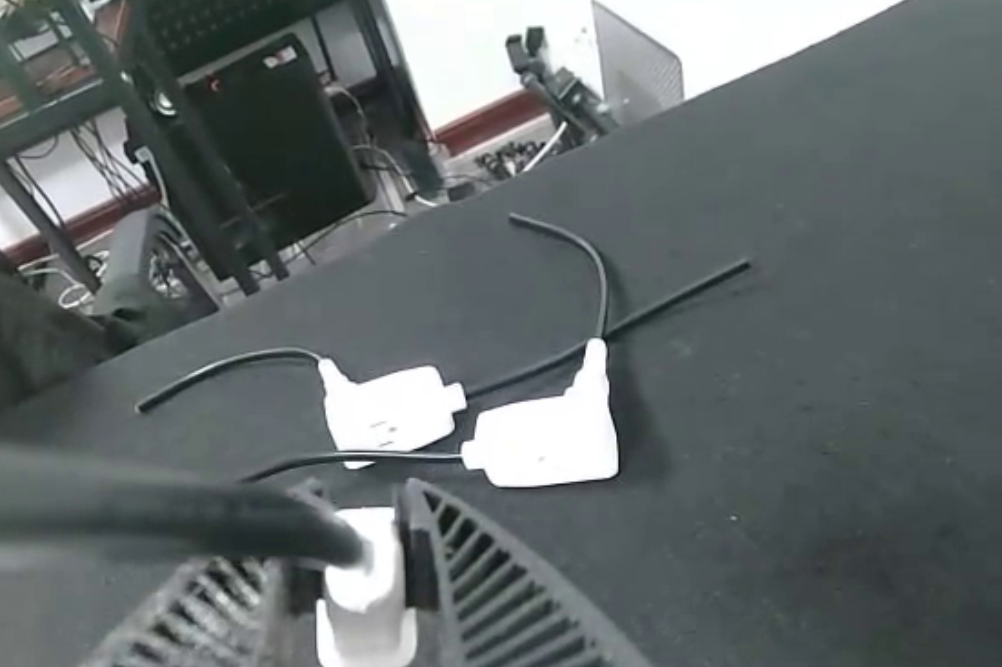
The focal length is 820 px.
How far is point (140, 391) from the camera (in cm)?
43.9
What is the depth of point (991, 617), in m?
0.228
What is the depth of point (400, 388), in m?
0.333
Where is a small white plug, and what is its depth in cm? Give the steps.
Position in the image: (368, 627)
Edge pixels: (324, 594), (404, 594)
Size in pixels = 404 - 324 = 80 px
Physical size ≈ 1.2 cm
Depth = focal length · physical size / size in pixels = 820 · 1.2 / 80 = 12.3 cm
